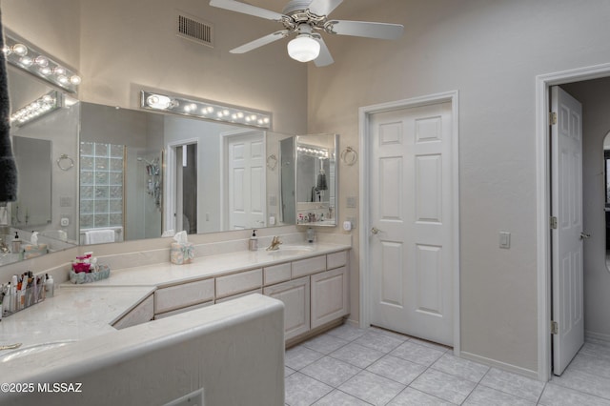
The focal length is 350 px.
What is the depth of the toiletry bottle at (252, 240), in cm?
326.8
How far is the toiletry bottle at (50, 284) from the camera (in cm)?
184.6
